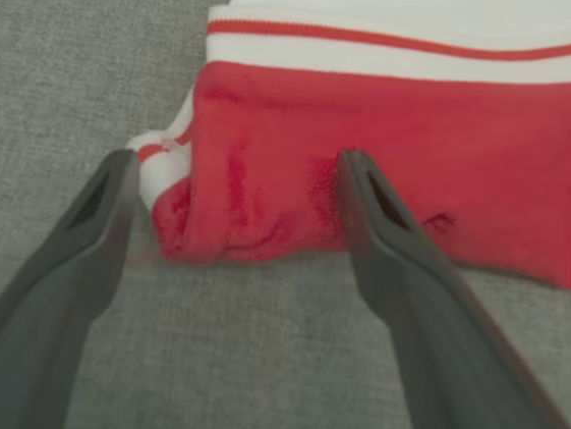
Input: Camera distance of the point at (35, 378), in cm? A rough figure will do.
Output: Approximately 6 cm
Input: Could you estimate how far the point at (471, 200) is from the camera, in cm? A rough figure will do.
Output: Approximately 12 cm
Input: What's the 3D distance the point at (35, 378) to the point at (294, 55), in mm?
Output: Approximately 90 mm
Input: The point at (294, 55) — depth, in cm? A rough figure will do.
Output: Approximately 12 cm
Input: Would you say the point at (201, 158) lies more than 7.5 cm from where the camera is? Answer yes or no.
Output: Yes
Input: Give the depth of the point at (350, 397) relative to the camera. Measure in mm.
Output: Approximately 115 mm
